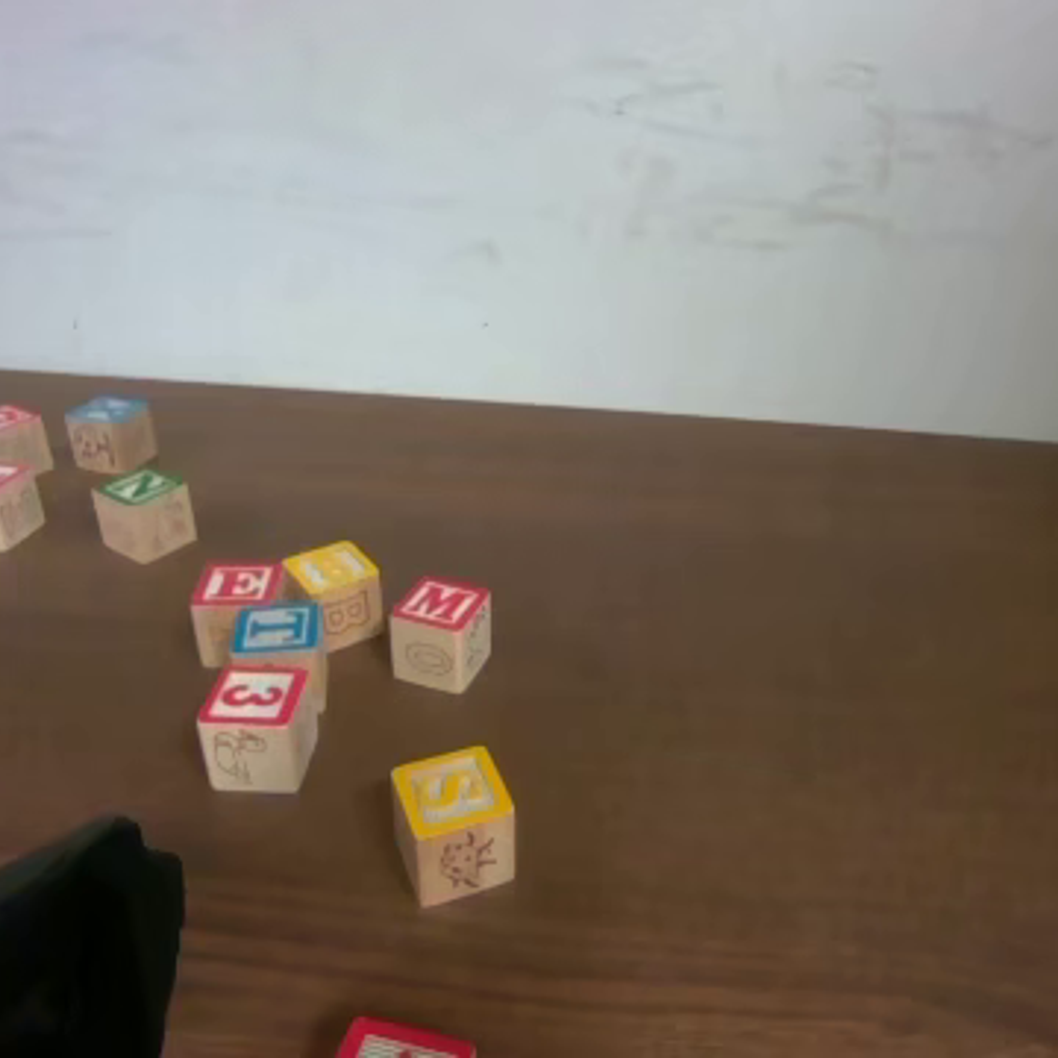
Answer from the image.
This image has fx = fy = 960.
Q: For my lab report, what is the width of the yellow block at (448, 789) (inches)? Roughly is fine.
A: 1 in
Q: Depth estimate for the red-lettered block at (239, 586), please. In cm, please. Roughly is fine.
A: 38 cm
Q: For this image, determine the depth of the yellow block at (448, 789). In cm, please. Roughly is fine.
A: 29 cm
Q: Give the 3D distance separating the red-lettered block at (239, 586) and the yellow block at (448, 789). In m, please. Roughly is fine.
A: 0.14 m
